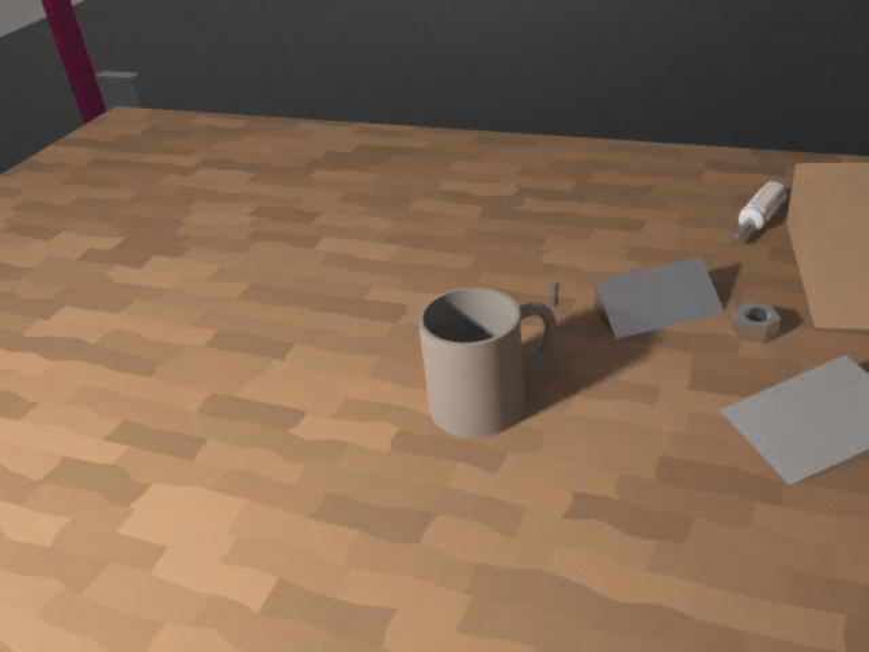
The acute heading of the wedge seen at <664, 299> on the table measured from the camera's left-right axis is 15°.
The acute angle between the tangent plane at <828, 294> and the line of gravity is 70°.
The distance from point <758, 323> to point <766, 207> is 0.19 metres.
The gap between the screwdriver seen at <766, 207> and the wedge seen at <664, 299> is 0.07 metres.
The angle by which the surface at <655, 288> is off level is 35°.
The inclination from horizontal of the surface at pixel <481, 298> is 90°.
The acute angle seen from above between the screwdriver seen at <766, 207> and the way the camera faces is 40°.
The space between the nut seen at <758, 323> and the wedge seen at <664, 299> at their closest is 0.02 metres.
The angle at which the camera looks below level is 35°.
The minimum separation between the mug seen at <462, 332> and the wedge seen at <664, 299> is 0.08 metres.
